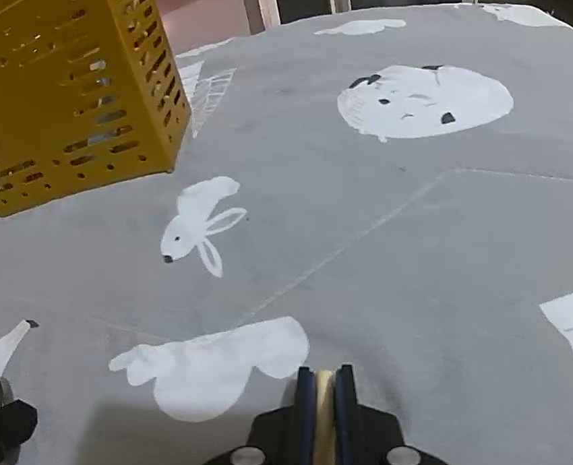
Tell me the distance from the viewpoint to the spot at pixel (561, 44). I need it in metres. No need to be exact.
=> Approximately 0.29m.
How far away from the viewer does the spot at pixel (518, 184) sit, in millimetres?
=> Approximately 176mm.
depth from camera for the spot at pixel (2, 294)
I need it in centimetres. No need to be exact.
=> Approximately 20cm.
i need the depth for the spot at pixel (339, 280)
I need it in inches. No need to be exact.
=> Approximately 6in.
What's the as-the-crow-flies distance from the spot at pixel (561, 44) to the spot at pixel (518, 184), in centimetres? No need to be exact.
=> Approximately 23cm.
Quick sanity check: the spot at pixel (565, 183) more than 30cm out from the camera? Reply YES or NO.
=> NO.
